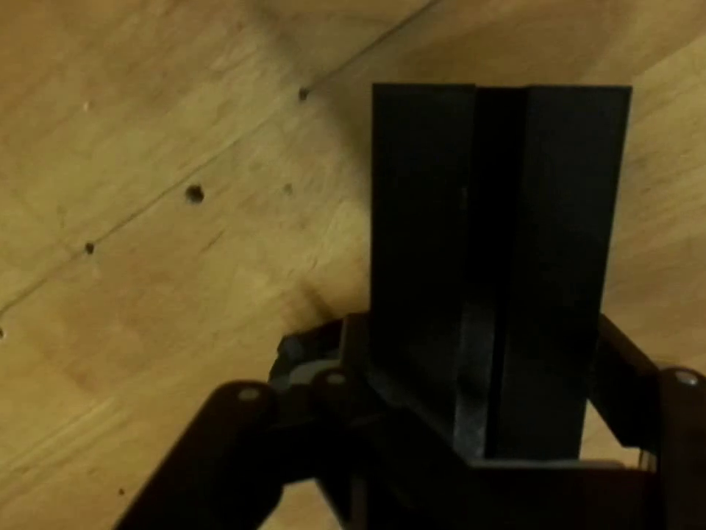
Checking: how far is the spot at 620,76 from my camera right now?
237mm
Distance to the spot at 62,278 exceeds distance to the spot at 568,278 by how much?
161mm
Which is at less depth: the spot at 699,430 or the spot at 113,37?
the spot at 699,430
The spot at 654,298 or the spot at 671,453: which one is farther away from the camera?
the spot at 654,298
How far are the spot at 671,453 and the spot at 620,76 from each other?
200mm
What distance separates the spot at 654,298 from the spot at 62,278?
322mm
